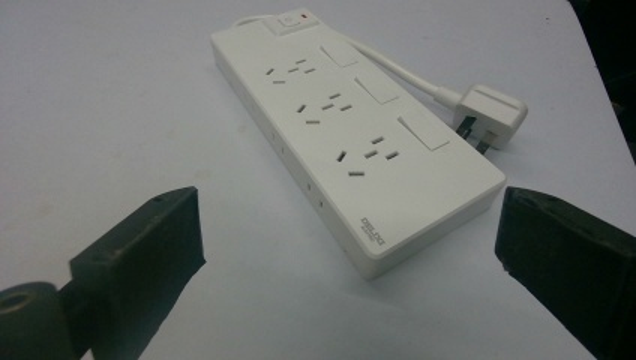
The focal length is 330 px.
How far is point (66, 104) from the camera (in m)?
0.239
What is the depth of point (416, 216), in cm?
14.9
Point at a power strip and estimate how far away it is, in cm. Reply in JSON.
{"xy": [396, 180], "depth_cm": 16.1}
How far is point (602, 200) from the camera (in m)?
0.183
